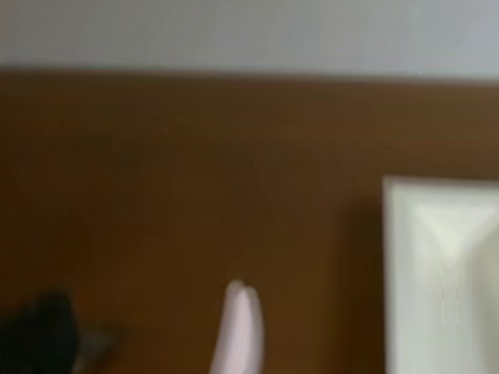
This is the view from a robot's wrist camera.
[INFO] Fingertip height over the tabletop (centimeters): 22.2
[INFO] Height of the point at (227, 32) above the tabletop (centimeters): 5.4
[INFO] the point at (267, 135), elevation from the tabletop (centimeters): 0.0
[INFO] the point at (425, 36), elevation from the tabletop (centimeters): 5.5
